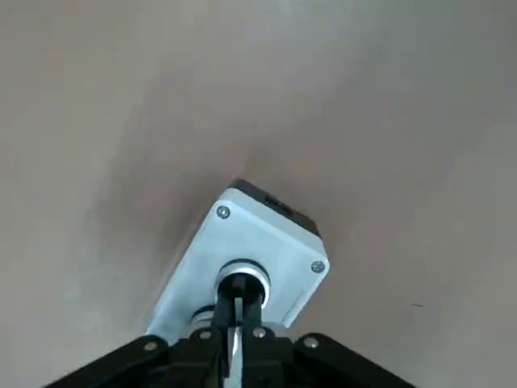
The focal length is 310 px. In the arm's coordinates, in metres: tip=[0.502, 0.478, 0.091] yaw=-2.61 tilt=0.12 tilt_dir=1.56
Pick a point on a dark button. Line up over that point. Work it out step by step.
Dark button: pixel (242, 282)
Going straight down, the gripper lands at: (255, 244)
Error right in the image ≈ 0.001 m
Error up in the image ≈ 0.011 m (measured parallel to the ground, though from here the point appears below the landing spot)
Image right, in the arm's axes = (cos(yaw), sin(yaw)) = (cos(-2.61), sin(-2.61)) = (-0.862, -0.507)
Image up, in the arm's axes = (-sin(yaw), cos(yaw)) = (0.507, -0.862)
Move = error right × image right + error up × image up = 0.001 × (-0.862, -0.507) + 0.011 × (0.507, -0.862) = (0.005, -0.010) m
New position = tip + move = (0.502, 0.478) + (0.005, -0.010) = (0.507, 0.468) m
Distance to move = √(0.005² + (-0.010)²) = 0.011 m
Lined up to begin with (within 0.02 m)? 0.011 < 0.02, so yes
